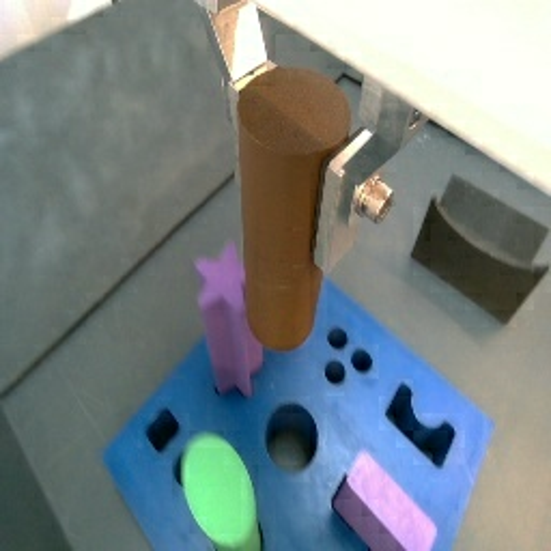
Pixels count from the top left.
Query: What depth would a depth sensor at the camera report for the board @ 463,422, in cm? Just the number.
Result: 27.6
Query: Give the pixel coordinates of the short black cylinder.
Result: no short black cylinder in view
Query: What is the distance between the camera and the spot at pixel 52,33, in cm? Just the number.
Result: 36.3
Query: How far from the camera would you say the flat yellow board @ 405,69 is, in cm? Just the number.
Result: not found
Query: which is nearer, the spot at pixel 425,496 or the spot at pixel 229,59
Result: spot at pixel 229,59
